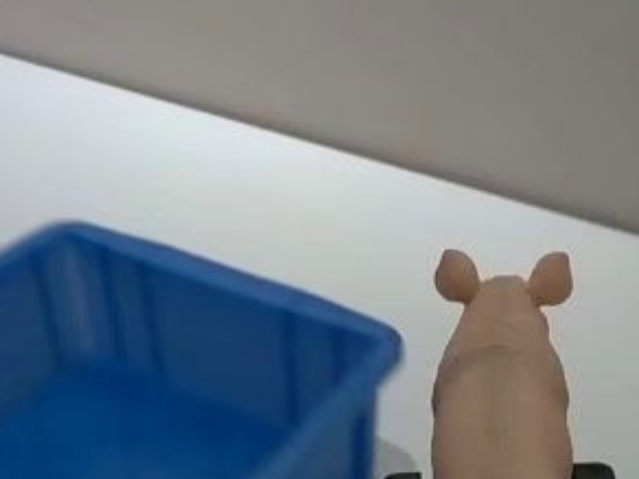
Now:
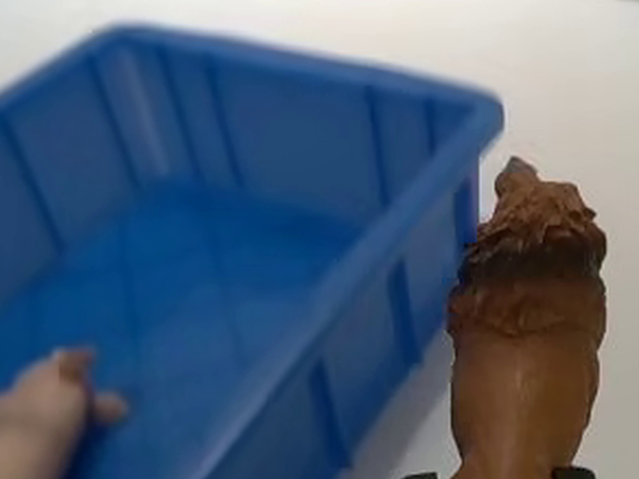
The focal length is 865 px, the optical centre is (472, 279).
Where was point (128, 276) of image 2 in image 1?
[40, 460]
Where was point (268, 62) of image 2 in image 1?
[198, 276]
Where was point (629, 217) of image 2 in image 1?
hidden
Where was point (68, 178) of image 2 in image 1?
out of view
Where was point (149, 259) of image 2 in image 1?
[64, 443]
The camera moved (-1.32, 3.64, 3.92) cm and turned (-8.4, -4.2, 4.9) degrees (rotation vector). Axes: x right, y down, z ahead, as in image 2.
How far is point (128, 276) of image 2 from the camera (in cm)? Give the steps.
In image 1: (40, 460)
Lens distortion: small
Corrected for the turn = (40, 460) rotated by (8.4, 4.2, -4.9) degrees = (136, 359)
Shift in y = 359 - 276 = 83 px
Pixels from centre = 359 - 279 = 80 px
Depth = (focal length * move down - pixels from centre * move ahead) / shift = (865 * 3.64 - 80 * 3.92) / 83 = (3148.6 - 313.6) / 83 = 2835 / 83 = 34.2 cm
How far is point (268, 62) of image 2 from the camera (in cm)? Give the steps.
In image 1: (198, 276)
Lens distortion: small
Corrected for the turn = (198, 276) rotated by (8.4, 4.2, -4.9) degrees = (259, 170)
Shift in y = 170 - 62 = 108 px
Pixels from centre = 170 - 279 = -109 px
Depth = (focal length * move down - pixels from centre * move ahead) / shift = (865 * 3.64 - (-109) * 3.92) / 108 = (3148.6 - (-427.28)) / 108 = 3575.88 / 108 = 33.1 cm
